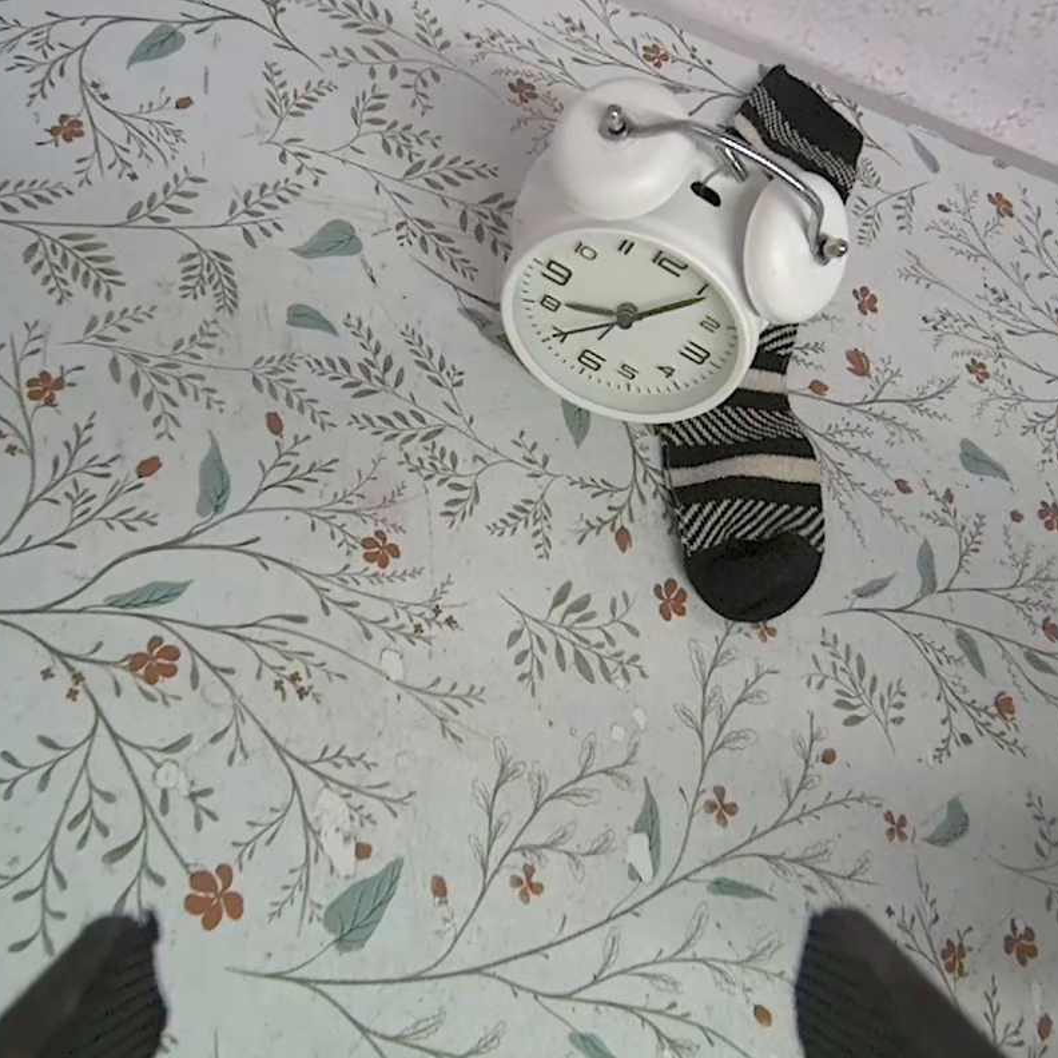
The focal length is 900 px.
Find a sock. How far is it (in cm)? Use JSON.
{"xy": [738, 456], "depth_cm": 40.8}
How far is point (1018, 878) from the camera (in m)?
0.382
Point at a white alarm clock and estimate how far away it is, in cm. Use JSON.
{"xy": [675, 239], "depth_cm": 31.1}
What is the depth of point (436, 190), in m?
0.420
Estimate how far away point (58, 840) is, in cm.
28.4
